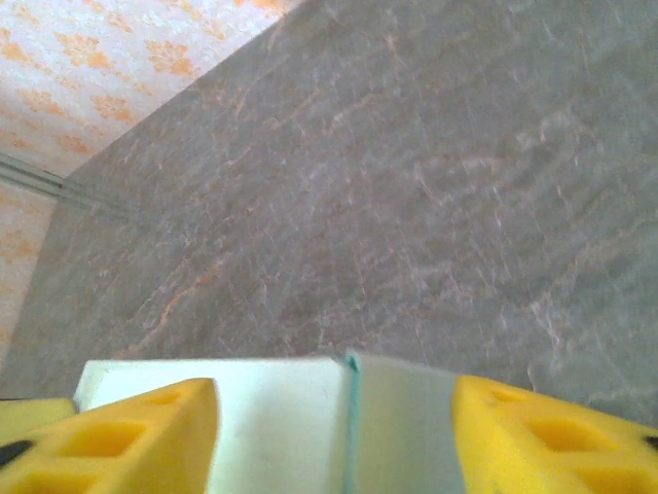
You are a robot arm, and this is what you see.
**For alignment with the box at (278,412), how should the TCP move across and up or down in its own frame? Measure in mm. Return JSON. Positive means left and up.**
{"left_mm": 13, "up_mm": -2}

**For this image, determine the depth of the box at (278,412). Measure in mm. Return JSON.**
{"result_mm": 91}

